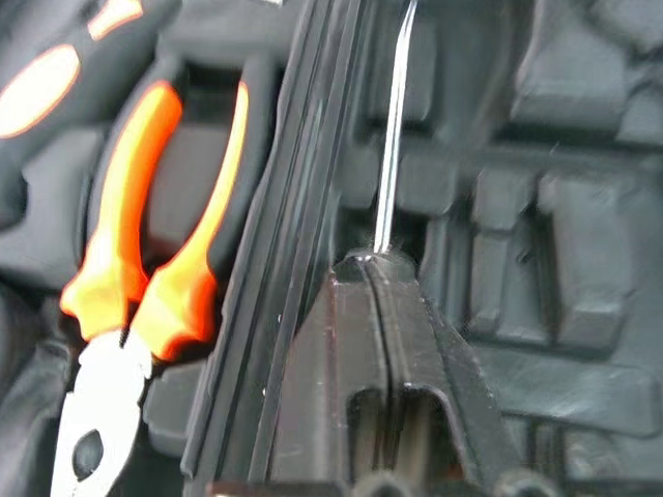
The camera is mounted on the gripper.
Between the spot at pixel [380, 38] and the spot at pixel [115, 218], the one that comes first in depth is the spot at pixel [115, 218].
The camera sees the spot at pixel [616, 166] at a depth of 12.7 cm.
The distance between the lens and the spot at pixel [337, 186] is 11.7 cm.
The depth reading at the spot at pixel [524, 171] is 11.5 cm.
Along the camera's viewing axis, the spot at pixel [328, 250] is 11.2 cm out.
